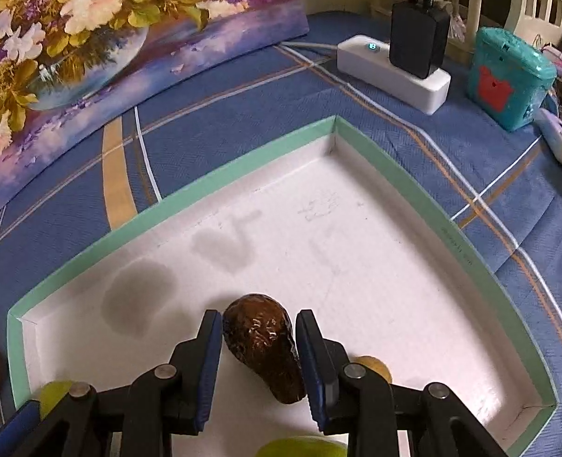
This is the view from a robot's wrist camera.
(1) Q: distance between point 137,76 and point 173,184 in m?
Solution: 0.177
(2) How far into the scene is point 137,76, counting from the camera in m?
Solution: 0.265
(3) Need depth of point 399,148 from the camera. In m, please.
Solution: 0.194
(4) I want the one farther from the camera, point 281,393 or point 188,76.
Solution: point 188,76
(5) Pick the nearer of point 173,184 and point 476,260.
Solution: point 476,260
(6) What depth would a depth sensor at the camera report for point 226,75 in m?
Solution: 0.286
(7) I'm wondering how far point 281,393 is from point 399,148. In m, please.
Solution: 0.179
